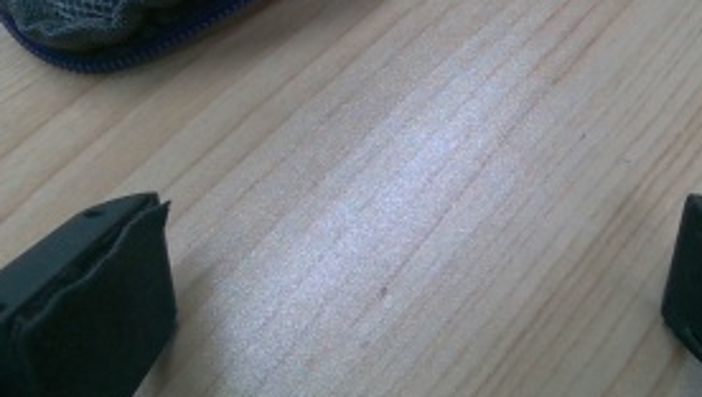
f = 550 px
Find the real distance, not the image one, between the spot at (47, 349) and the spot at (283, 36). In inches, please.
3.4 inches
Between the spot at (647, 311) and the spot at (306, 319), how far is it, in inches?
2.4 inches
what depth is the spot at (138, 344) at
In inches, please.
3.1 inches
